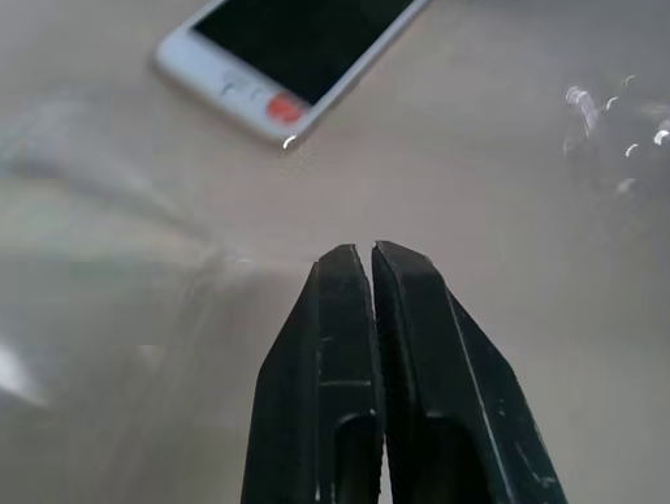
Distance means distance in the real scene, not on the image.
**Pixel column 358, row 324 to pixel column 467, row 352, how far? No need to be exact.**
14 millimeters

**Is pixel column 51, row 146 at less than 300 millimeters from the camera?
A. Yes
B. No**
A

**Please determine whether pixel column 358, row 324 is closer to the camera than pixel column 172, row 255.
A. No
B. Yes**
B

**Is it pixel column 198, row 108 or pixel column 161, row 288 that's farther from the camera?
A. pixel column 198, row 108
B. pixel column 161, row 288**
A

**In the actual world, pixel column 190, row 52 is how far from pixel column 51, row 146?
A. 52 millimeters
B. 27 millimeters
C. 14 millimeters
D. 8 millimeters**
A

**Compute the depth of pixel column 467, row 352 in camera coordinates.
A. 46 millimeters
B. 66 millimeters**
B

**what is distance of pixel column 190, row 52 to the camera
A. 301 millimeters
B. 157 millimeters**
B

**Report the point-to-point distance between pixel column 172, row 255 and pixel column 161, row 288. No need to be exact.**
9 millimeters

